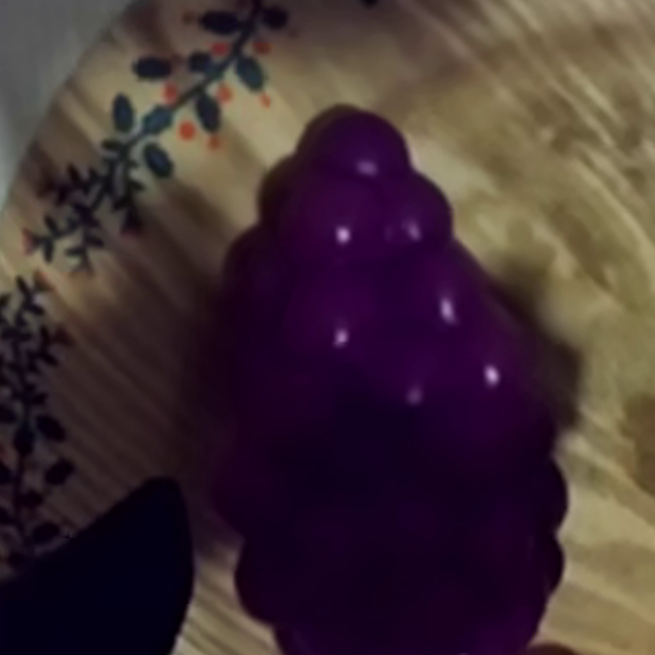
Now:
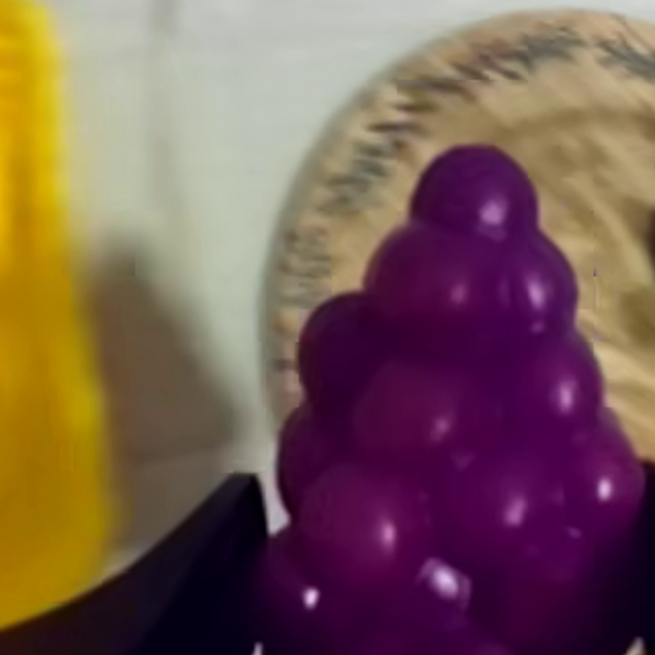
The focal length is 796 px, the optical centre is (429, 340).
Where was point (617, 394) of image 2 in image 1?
[592, 562]
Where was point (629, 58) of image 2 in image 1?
out of view
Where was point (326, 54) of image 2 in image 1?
out of view
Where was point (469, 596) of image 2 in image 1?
moved
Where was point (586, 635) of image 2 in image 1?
on the gripper
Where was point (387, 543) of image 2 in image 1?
moved
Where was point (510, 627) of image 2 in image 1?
moved
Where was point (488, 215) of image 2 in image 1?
moved
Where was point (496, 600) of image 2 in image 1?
moved
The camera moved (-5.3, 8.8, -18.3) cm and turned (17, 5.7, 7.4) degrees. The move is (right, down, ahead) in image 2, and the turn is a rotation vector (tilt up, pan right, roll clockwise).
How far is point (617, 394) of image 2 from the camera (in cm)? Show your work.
In image 1: (592, 562)
Lens distortion: too large to triangulate
Depth ≈ 36.7 cm
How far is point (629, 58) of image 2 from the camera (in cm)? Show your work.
In image 1: out of view, so can't triangulate
Depth ≈ 37.1 cm
